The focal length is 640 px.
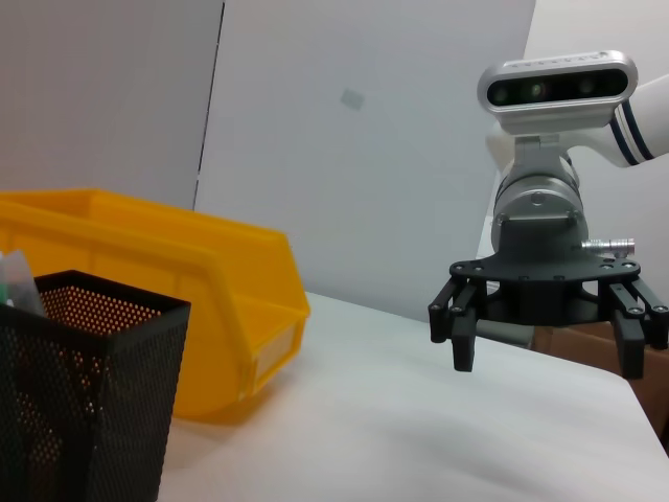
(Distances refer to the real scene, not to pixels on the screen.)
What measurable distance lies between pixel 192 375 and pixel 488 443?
237mm

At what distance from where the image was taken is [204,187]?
36.10 inches

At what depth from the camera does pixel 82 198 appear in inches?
21.65

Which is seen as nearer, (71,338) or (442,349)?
(71,338)

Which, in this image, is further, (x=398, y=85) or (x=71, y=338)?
(x=398, y=85)

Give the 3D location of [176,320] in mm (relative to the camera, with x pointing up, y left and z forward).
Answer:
(-32, 73, 309)

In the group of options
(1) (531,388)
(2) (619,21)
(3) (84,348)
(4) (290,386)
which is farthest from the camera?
(2) (619,21)

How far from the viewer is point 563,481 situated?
1.509 feet

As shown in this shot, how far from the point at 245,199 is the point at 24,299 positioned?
62.3 cm

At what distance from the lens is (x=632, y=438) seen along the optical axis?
56.5 centimetres

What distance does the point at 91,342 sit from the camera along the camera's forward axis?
258 millimetres

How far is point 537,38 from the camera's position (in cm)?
263.2

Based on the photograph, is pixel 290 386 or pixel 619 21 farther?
pixel 619 21

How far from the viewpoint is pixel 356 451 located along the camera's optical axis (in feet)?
1.451

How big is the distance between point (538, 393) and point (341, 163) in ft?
1.310

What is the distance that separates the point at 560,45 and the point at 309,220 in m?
2.133

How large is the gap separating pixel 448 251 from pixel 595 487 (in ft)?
1.405

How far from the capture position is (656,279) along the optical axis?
283.2 cm

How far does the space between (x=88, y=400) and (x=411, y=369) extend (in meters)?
0.414

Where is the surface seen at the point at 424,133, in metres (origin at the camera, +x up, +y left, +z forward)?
(0.159, -0.128, 0.838)

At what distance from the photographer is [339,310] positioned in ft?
2.656

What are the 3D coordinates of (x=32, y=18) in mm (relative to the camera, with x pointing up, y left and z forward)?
(208, 259, 565)

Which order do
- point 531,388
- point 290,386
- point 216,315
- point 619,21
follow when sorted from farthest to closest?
point 619,21 > point 531,388 > point 290,386 > point 216,315
